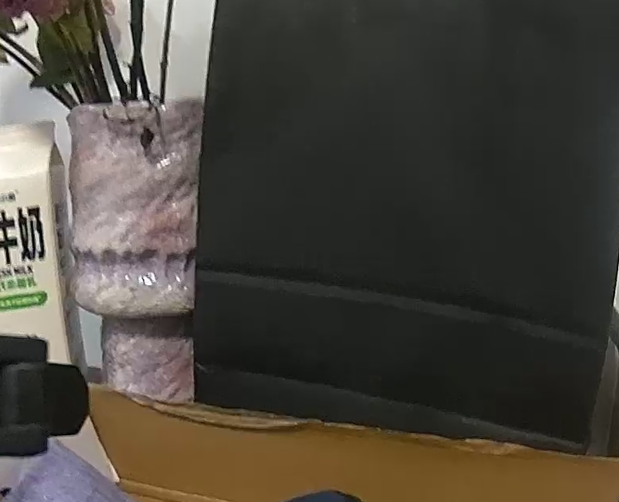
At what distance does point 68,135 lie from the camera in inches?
16.36

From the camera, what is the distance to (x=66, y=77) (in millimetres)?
398

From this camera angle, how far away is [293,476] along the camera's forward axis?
305 mm

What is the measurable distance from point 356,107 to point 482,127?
0.235ft

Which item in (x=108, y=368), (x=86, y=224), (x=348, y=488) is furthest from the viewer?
(x=108, y=368)

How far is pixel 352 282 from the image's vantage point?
34.3 centimetres

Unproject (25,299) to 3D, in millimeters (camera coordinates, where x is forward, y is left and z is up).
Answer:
(396, 205, -25)

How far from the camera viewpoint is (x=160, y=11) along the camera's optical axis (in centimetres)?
47.7

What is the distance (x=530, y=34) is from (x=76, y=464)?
31.1cm

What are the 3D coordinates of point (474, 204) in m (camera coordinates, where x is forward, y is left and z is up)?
(0.303, -0.085, 0.027)

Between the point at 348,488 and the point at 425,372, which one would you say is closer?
the point at 348,488

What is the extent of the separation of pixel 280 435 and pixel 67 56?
0.30 m

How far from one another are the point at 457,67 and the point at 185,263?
0.21m

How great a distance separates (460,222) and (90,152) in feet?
0.80

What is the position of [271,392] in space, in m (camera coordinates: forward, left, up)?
(0.372, 0.025, -0.090)

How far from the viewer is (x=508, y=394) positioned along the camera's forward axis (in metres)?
0.30

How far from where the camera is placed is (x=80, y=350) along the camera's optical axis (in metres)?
0.44

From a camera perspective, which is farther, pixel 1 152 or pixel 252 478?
pixel 1 152

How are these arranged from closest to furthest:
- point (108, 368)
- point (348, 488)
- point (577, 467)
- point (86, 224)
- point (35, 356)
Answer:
point (35, 356) < point (577, 467) < point (348, 488) < point (86, 224) < point (108, 368)

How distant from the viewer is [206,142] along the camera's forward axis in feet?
1.22

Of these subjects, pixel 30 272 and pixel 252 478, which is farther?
pixel 30 272

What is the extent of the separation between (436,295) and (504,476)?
10.5cm

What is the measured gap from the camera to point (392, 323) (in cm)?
33.4
